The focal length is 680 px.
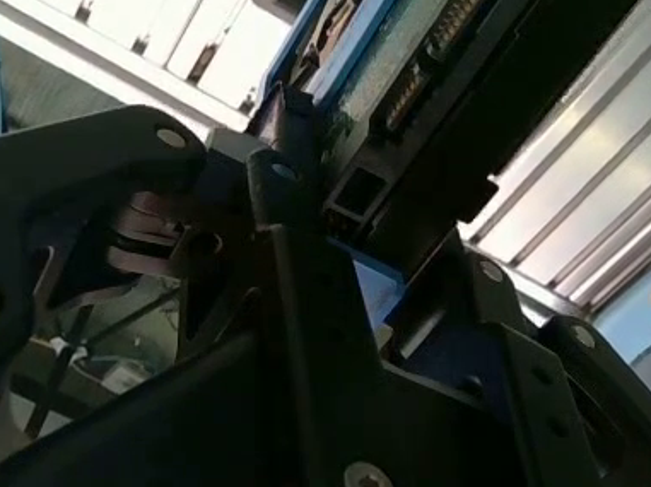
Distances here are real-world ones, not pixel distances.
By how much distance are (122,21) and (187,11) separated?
0.141 feet

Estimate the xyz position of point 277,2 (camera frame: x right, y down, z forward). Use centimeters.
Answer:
(-2.8, -14.0, 38.5)

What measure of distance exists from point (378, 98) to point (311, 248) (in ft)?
0.115

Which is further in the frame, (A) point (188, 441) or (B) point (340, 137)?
(B) point (340, 137)

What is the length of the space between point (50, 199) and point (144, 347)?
5.450ft

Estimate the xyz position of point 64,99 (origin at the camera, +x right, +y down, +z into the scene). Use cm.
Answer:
(-53.0, -29.1, 134.2)

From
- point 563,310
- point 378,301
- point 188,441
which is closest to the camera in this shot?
point 188,441

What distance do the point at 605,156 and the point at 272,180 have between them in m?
0.424

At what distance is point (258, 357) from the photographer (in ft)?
0.273

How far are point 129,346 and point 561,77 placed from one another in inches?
65.65

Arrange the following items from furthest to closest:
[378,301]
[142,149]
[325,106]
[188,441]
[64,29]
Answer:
[64,29], [325,106], [378,301], [142,149], [188,441]

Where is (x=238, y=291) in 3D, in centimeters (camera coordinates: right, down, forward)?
(-1.3, 0.7, 9.8)

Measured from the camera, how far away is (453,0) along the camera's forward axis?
10.5 cm

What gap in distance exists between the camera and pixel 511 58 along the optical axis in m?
0.104

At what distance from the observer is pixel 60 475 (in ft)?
0.196

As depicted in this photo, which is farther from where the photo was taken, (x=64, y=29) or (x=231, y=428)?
(x=64, y=29)

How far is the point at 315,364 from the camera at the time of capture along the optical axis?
0.077 meters

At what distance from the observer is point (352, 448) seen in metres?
0.070

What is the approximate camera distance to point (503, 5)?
10.1 cm

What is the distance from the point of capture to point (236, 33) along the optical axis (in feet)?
1.404

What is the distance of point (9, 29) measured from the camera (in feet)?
1.387

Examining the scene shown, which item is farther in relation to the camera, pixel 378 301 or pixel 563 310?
pixel 563 310
